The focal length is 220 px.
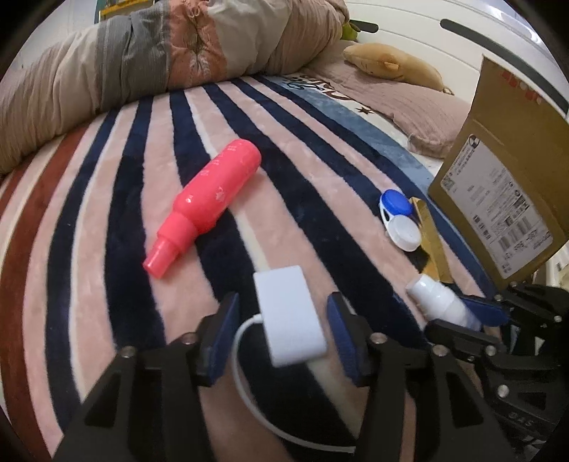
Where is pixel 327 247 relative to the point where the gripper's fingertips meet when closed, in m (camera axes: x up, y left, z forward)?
(0.030, -0.030, 0.014)

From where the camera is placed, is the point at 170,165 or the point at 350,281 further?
the point at 170,165

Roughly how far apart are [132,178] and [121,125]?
0.191 metres

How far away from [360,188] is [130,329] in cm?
21.2

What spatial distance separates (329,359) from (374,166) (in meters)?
0.207

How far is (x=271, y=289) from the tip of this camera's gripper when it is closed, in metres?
0.021

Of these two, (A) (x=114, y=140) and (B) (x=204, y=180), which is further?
(A) (x=114, y=140)

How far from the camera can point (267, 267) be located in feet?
0.430

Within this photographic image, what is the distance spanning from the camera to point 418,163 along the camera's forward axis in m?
0.249

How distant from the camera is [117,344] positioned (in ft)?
0.276

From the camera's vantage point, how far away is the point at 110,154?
0.189m

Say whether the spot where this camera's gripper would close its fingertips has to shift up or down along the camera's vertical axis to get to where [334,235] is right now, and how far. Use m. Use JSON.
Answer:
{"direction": "up", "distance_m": 0.039}

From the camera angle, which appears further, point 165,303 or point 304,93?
point 304,93

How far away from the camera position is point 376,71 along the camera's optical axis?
0.324 metres

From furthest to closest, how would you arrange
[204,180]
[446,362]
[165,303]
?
[204,180]
[165,303]
[446,362]

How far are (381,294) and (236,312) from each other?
90mm

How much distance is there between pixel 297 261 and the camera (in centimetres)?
13.6

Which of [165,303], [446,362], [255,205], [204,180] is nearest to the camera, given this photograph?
[446,362]

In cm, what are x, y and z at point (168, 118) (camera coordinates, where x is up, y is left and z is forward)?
(18.0, 16.9, 25.2)

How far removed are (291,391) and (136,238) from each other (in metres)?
0.135

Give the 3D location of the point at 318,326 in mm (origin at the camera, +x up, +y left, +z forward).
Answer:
(-43, -17, 103)

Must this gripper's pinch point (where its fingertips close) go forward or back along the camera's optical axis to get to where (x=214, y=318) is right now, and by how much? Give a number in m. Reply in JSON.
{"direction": "back", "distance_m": 0.039}

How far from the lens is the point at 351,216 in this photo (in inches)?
6.55

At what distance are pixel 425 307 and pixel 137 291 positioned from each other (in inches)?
7.05

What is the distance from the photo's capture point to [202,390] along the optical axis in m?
0.083

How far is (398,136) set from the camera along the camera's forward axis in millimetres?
290

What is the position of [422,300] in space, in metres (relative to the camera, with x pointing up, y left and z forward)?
(-0.039, -0.090, 0.116)
